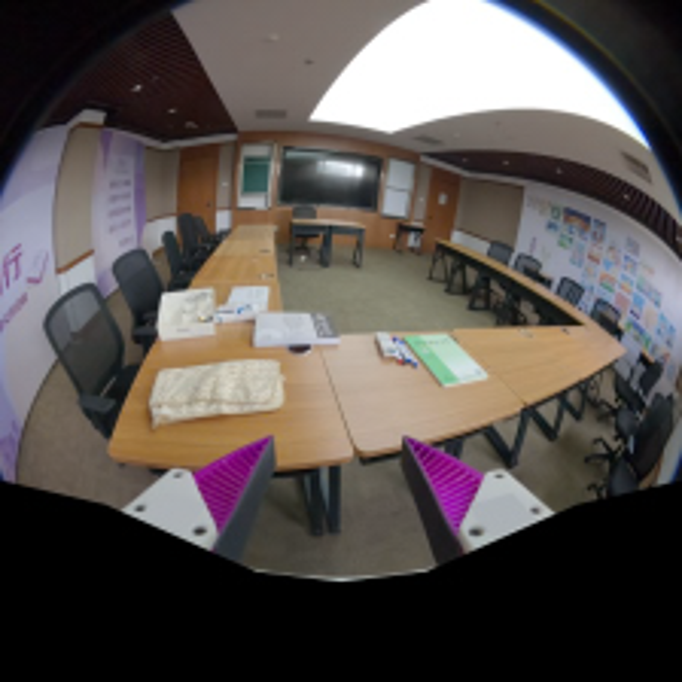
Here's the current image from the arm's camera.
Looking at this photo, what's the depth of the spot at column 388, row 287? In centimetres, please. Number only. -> 387.2
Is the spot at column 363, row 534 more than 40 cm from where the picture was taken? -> Yes.
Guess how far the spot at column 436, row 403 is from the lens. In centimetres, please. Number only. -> 69.4
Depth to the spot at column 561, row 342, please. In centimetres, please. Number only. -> 120.6
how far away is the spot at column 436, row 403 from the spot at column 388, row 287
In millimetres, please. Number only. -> 3346
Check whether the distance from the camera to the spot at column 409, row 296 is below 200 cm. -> No.
